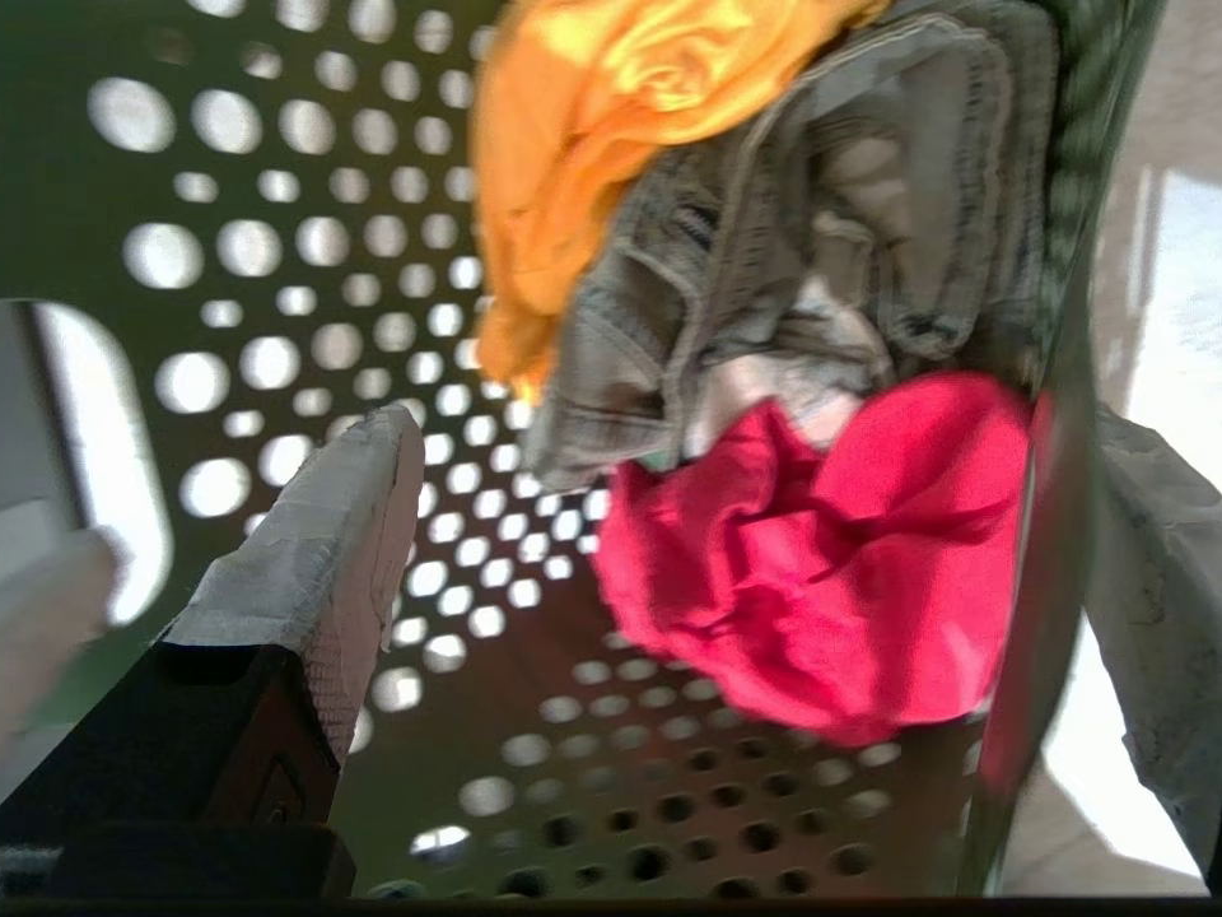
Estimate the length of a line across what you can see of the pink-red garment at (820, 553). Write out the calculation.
Real size ≈ 13.5 cm
Edges: (804, 442), (850, 744)
Apparent size = √((850 − 804)² + (744 − 442)²) = 305 px
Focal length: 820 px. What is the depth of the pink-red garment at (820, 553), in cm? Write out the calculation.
Depth = focal length × real size ÷ apparent size = 820 × 13.5 ÷ 305 = 36.3 cm
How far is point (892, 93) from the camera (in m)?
0.353
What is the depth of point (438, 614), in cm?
37.3
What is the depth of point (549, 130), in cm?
32.1
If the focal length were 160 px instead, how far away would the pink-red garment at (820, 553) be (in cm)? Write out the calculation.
Depth = focal length × real size ÷ apparent size = 160 × 13.5 ÷ 305 = 7.1 cm
